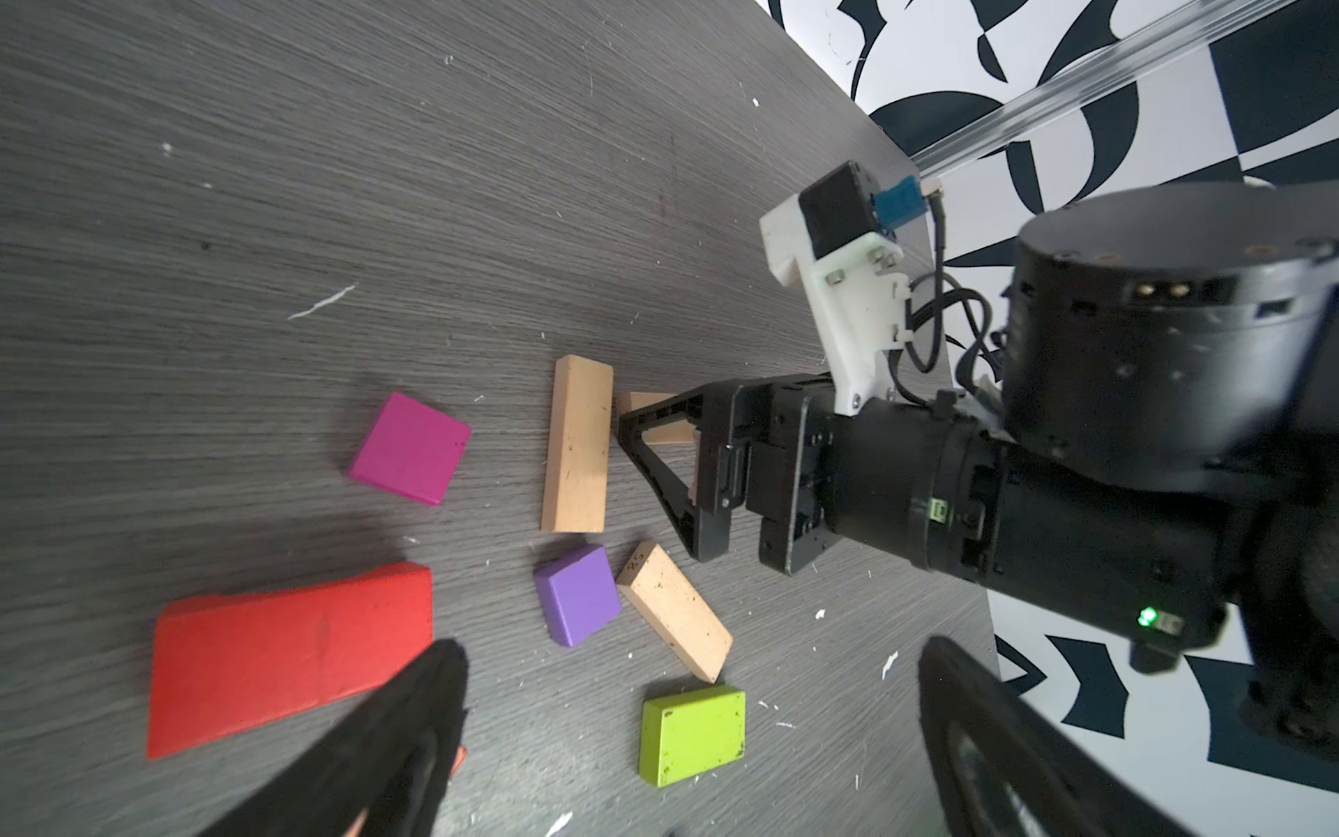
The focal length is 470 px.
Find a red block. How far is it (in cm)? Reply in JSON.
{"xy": [258, 658], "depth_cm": 12.2}
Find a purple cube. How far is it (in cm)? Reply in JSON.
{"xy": [574, 582], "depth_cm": 20.0}
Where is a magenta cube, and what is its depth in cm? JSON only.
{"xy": [411, 451], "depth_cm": 16.6}
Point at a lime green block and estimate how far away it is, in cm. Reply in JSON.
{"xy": [694, 722], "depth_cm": 23.1}
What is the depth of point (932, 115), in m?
0.645
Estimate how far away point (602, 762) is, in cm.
21.1
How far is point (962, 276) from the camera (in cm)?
68.7
